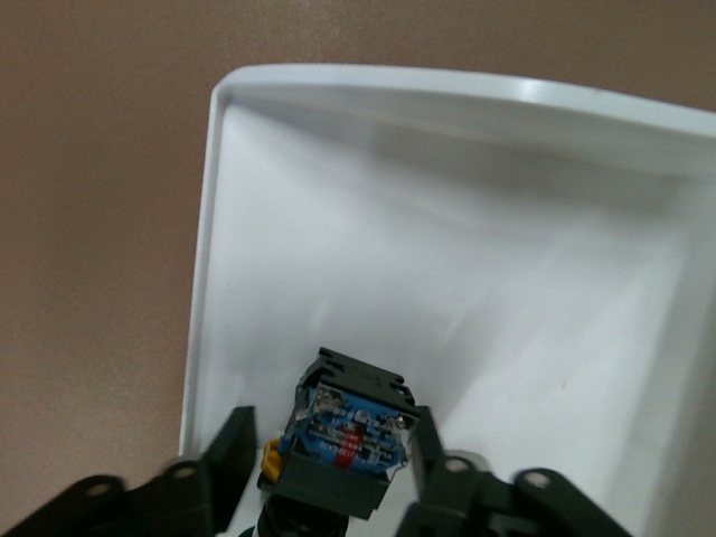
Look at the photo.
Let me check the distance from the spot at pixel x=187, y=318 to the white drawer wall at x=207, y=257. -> about 69 millimeters
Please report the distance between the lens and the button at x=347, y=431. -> about 129 millimeters
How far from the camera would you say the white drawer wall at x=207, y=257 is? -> about 167 millimeters
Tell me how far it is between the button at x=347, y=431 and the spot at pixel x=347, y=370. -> about 22 millimeters
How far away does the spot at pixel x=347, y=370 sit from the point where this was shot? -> about 145 millimeters
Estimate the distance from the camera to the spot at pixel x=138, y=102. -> about 199 millimeters
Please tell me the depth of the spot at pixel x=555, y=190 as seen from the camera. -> about 165 millimeters
